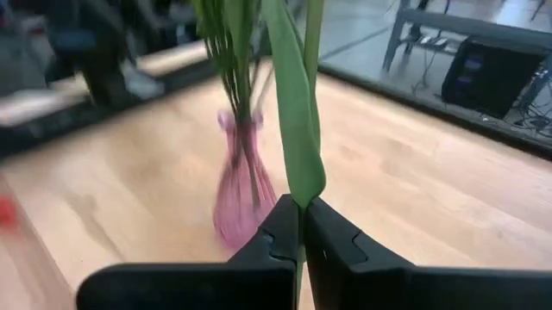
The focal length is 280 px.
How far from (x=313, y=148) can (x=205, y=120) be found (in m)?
0.403

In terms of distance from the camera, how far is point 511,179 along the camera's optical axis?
384 millimetres

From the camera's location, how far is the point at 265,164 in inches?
15.59

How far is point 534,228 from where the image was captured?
32.0 cm

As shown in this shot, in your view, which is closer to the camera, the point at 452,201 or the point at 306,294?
the point at 306,294

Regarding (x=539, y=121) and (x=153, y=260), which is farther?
(x=539, y=121)

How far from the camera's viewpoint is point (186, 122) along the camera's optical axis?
0.468m

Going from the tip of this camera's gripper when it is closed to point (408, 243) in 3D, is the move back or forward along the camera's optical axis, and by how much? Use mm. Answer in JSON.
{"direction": "forward", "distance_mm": 193}

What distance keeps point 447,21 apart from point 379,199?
242.0 cm

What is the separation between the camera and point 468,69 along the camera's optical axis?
2098 millimetres

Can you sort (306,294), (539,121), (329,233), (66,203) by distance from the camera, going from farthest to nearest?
(539,121) → (66,203) → (306,294) → (329,233)

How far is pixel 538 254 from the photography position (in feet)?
0.968

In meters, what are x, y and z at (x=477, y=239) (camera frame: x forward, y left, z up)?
(0.307, -0.224, -0.093)

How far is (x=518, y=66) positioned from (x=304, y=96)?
248.9 cm

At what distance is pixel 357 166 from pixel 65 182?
1.281ft

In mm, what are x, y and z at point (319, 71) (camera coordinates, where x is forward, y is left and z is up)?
(628, -97, 191)

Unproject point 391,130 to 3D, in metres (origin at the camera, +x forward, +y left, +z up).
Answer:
(0.470, -0.194, 0.044)

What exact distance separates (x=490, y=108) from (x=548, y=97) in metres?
0.323

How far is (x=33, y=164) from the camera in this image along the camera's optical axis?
0.379 meters

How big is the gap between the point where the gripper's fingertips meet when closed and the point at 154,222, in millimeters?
258

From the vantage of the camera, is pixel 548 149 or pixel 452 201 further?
pixel 548 149

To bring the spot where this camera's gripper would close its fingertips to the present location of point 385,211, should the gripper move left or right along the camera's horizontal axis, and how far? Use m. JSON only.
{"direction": "right", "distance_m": 0.121}

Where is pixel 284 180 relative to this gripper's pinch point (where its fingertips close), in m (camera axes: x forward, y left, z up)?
(0.262, 0.001, -0.014)

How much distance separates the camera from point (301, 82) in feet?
0.322

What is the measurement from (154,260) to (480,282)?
0.977 feet

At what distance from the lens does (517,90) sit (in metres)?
1.943

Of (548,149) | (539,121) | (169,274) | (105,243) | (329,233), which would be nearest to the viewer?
(169,274)
